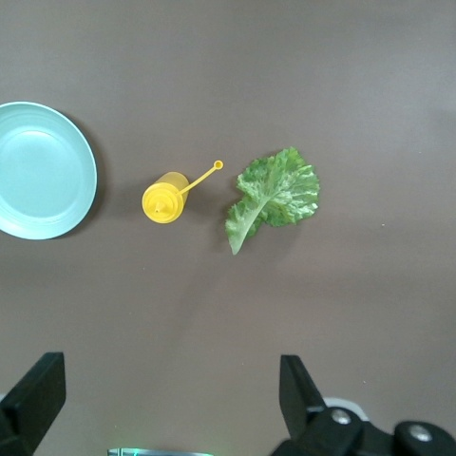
[INFO] the yellow squeeze bottle seen at [164, 199] relative to gripper (mm; count right and up and forward as positive): [-26, 65, 255]
[INFO] the green lettuce leaf seen at [278, 184] relative to gripper (mm; count right and up and forward as positive): [130, 81, 386]
